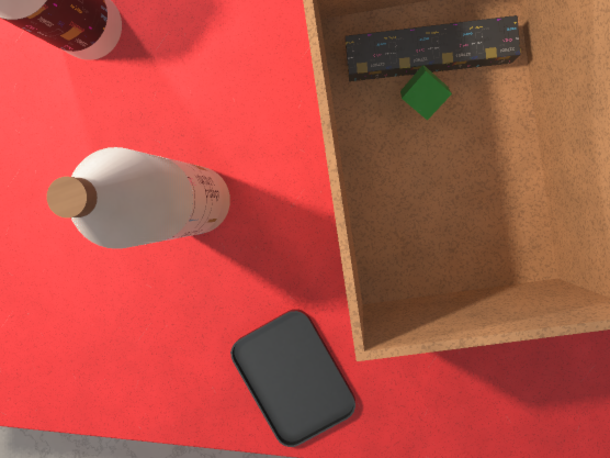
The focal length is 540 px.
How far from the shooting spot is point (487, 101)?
655mm

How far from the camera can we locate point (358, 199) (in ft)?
2.221

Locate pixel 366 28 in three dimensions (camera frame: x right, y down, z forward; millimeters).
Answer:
(78, -251, 666)

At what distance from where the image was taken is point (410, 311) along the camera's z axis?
59.9cm

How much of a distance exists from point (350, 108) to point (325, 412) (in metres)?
0.390

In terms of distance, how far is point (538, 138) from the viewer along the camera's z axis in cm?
65.1

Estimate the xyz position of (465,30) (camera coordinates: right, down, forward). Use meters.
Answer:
(0.187, -0.231, 0.616)

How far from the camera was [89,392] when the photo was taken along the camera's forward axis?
72.8 cm

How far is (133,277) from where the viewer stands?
2.344 ft

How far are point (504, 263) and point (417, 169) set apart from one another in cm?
15.9

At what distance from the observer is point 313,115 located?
681 millimetres

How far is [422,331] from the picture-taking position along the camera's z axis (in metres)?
0.504

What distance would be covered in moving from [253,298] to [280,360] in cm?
8.8

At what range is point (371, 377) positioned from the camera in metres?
0.689

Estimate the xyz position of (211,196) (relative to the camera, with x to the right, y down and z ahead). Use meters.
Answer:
(-0.106, -0.037, 0.609)
